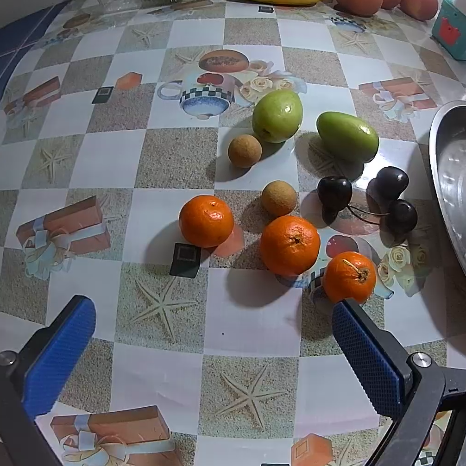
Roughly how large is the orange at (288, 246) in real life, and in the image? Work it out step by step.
Actual size ≈ 3.9 cm
Edges: (283, 275), (295, 216)
Size in pixels = √((295 - 283)² + (275 - 216)²) = 60 px
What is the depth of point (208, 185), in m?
0.23
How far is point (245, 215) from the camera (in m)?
0.21
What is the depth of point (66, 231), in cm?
22.2
